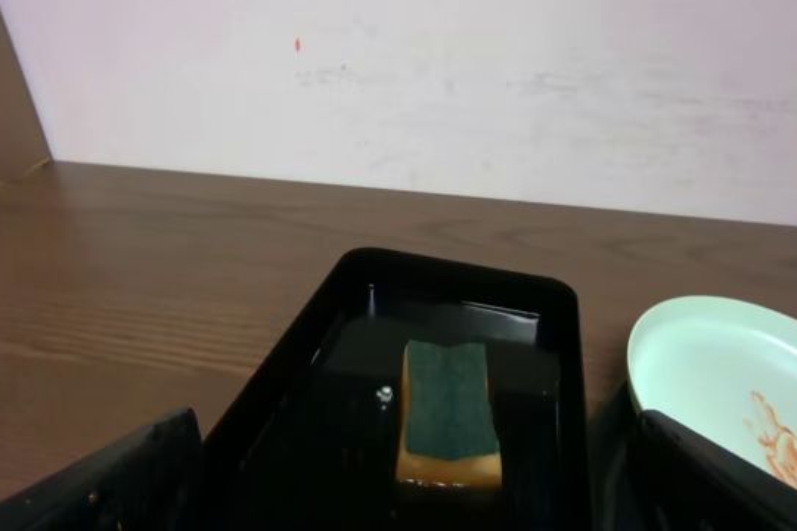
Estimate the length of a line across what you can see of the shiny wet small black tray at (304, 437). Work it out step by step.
Real size ≈ 20.2 cm
Edge pixels: (243, 389), (581, 388)
Size in pixels = √((581 - 243)² + (389 - 388)²) = 338 px
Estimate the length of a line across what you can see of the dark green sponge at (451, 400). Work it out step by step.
Real size ≈ 4.5 cm
Edge pixels: (409, 400), (487, 400)
Size in pixels = 487 - 409 = 78 px
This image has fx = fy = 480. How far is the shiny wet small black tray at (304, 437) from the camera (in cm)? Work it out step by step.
Depth = focal length × real size / size in pixels = 480 × 20.2 / 338 = 28.7 cm
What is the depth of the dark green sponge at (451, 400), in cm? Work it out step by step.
Depth = focal length × real size / size in pixels = 480 × 4.5 / 78 = 27.7 cm
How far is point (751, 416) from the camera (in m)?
0.297
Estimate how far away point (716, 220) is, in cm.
59.1
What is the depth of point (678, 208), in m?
0.596
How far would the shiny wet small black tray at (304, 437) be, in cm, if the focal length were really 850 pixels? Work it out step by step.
Depth = focal length × real size / size in pixels = 850 × 20.2 / 338 = 50.8 cm
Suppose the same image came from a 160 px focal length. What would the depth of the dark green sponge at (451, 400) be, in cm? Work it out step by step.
Depth = focal length × real size / size in pixels = 160 × 4.5 / 78 = 9.2 cm
